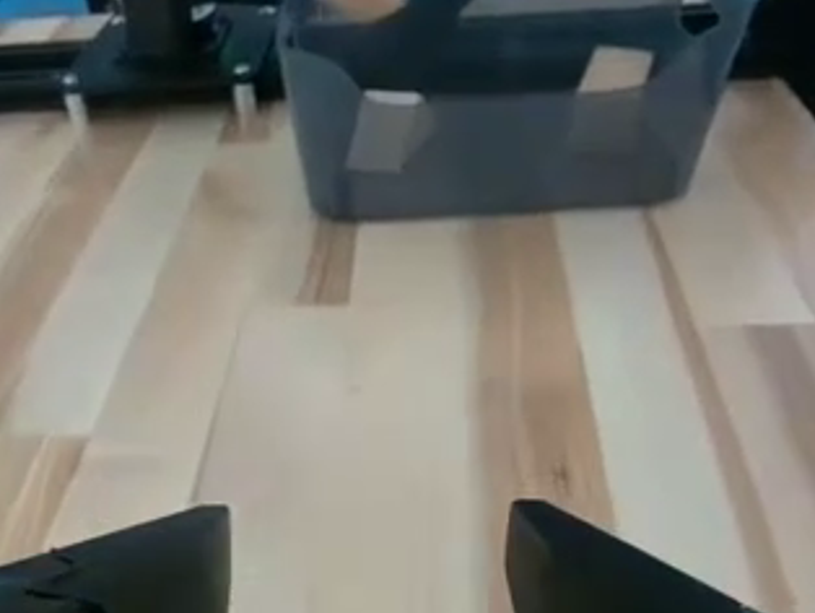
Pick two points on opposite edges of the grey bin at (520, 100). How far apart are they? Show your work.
True size ≈ 18.6 cm
Edges: (289, 95), (729, 63)
Apparent size = √((729 - 289)² + (95 - 63)²) = 441 px
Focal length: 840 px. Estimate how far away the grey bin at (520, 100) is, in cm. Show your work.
Distance from the camera = focal length · true size / apparent size = 840 · 18.6 / 441 = 35.4 cm
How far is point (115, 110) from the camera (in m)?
0.529
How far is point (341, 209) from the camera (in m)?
0.397
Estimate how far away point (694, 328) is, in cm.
31.9
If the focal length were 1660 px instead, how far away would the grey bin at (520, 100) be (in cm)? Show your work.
Distance from the camera = focal length · true size / apparent size = 1660 · 18.6 / 441 = 70.0 cm
